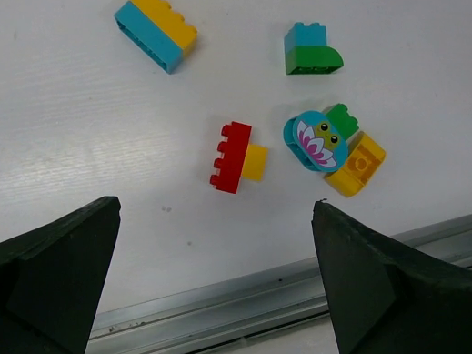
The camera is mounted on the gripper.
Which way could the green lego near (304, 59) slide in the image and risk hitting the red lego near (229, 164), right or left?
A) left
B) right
A
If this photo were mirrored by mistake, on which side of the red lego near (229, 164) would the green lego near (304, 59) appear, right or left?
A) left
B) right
A
